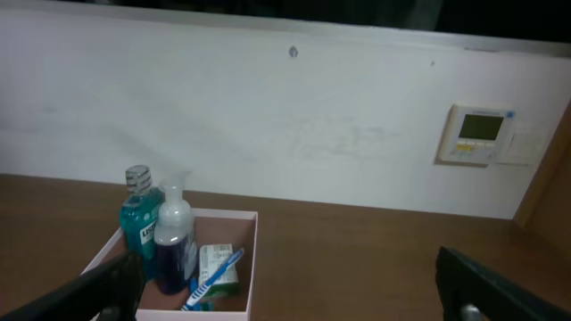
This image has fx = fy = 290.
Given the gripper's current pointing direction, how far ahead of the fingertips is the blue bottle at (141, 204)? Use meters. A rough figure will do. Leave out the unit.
0.26

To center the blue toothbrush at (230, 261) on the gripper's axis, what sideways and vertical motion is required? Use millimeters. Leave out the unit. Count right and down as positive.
-81, 251

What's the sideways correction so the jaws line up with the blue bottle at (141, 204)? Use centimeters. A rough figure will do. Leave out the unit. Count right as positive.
-19

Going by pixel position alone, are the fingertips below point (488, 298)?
no

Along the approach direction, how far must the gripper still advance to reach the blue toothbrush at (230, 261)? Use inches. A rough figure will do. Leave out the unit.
10

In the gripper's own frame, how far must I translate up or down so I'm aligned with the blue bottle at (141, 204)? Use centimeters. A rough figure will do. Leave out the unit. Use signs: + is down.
15

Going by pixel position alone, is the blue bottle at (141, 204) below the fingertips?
no

